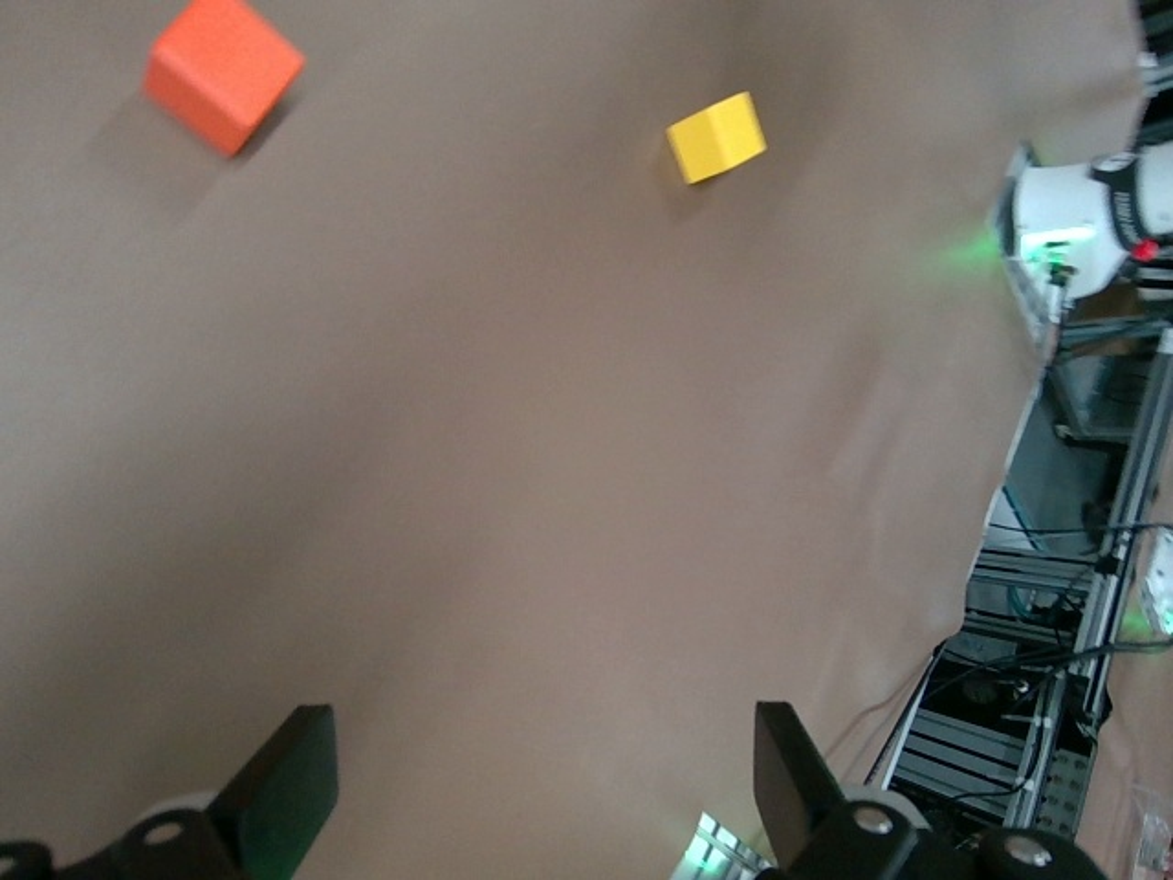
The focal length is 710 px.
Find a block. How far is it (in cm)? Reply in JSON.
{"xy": [719, 138], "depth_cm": 55.5}
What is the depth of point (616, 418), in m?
0.553
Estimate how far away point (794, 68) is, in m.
0.687
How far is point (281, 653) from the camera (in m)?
0.403
